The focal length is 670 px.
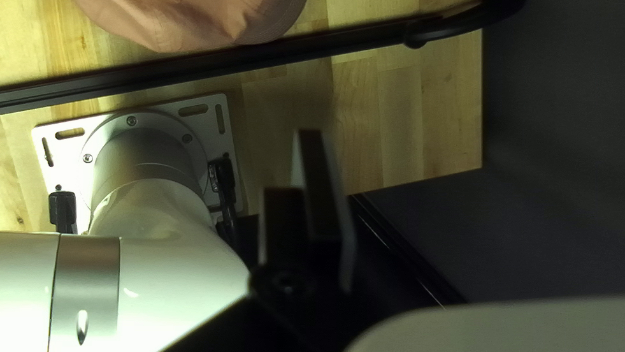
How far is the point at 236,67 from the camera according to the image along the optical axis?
63.5cm

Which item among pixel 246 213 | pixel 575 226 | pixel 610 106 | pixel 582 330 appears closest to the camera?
pixel 582 330

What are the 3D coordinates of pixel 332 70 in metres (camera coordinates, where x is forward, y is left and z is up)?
(0.676, -0.018, 0.104)

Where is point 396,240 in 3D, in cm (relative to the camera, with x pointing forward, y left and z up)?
(108.5, -13.0, -10.3)

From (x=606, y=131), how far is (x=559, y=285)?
0.184m

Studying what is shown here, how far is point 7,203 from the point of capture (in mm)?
632

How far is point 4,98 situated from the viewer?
0.586 m

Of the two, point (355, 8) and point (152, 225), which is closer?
point (152, 225)

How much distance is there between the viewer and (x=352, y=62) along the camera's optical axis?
0.680m

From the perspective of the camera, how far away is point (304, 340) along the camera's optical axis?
0.306 ft

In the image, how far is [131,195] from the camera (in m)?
0.445

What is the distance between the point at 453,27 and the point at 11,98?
41.2 cm

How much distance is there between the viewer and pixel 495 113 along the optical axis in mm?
747

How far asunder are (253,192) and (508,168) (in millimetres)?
272

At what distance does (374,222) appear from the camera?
1.145 metres

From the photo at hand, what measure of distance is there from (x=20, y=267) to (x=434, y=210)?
2.271ft

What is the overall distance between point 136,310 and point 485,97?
1.675 ft

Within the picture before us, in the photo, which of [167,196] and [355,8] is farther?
[355,8]

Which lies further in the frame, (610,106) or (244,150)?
(244,150)

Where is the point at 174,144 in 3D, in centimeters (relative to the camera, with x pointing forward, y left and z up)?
(55.3, 11.6, 2.6)

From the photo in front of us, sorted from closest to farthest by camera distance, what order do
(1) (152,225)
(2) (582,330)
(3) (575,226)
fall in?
(2) (582,330)
(1) (152,225)
(3) (575,226)

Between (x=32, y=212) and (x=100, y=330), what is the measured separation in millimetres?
335

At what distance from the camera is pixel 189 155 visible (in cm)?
56.5
